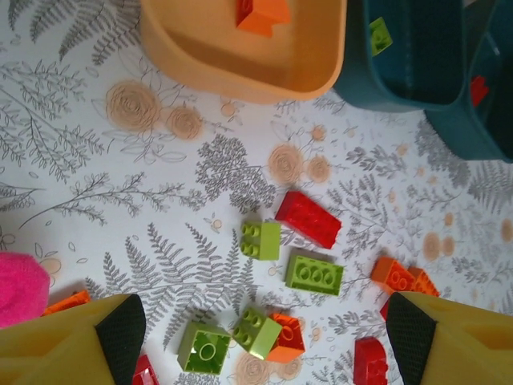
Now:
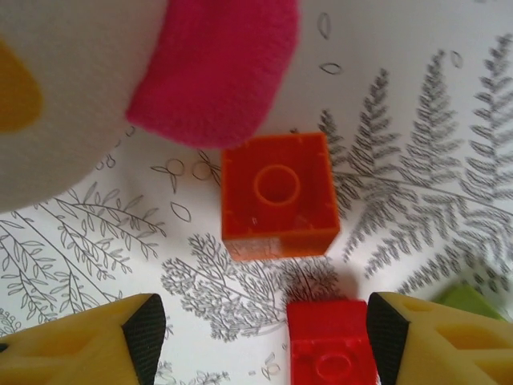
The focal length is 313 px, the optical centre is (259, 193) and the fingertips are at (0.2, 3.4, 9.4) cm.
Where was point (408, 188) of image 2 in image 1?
[142, 292]
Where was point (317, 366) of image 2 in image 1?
out of view
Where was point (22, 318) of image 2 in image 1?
out of view
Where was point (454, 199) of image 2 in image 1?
[166, 287]
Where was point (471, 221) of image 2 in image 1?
[179, 293]
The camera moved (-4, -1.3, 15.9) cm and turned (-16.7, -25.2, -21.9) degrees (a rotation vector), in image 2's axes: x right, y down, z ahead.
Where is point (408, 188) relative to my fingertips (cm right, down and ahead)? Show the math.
Match in image 1: (142, 292)
Lens distortion: small
Without the rotation = (142, 292) rotated by (16.7, 25.2, 21.9) degrees = (275, 175)
Parallax in x = 275 - 408 = -133 px
Pixels from centre = 275 - 259 = 16 px
Depth = (focal length * move right - pixels from centre * move ahead) / parallax = (313 * (-4) - 16 * 15.9) / (-133) = (-1252 - 254.4) / (-133) = -1506.4 / (-133) = 11.3 cm
Right of the camera = (x - centre x) * depth / focal length = (408 - 259) * 11.3 / 313 = 5.4 cm
Down from the camera = (y - centre y) * depth / focal length = (188 - 193) * 11.3 / 313 = -0.2 cm
Offset = (right, down, depth) - fingertips = (5.4, -0.2, 11.3) - (0.2, 3.4, 9.4) = (5.2, -3.6, 1.9) cm
Between the fingers? no
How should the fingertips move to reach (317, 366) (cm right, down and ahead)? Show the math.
Match in image 1: out of view, so can't triangulate
Estimated depth ≈ 11.0 cm
Right of the camera = (x - centre x) * depth / focal length = (317 - 259) * 11.0 / 313 = 2.0 cm
Down from the camera = (y - centre y) * depth / focal length = (366 - 193) * 11.0 / 313 = 6.1 cm
Offset = (right, down, depth) - fingertips = (2.0, 6.1, 11.0) - (0.2, 3.4, 9.4) = (1.8, 2.7, 1.6) cm
Between the fingers? no
